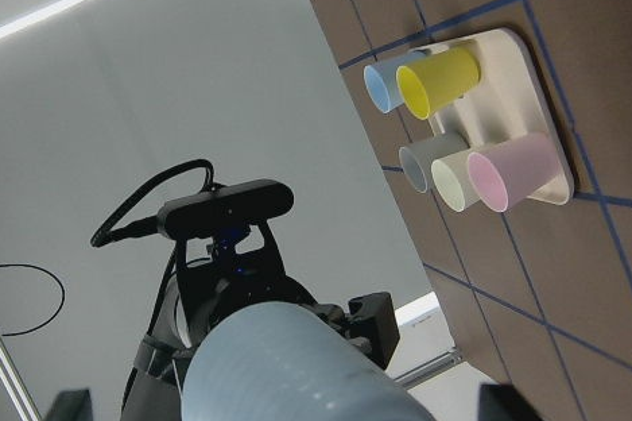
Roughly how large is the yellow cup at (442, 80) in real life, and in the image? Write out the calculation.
Real size ≈ 10.7 cm
Endpoints: (402, 96), (479, 67)
Size in the image = √((479 - 402)² + (96 - 67)²) = 82 px
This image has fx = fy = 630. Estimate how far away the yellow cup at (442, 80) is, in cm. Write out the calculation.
Distance from the camera = focal length × real size / size in the image = 630 × 10.7 / 82 = 82.2 cm
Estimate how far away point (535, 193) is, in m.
0.80
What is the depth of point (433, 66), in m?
0.82
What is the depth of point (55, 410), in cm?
13.4
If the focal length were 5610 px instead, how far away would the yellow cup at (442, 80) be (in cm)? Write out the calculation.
Distance from the camera = focal length × real size / size in the image = 5610 × 10.7 / 82 = 732.0 cm
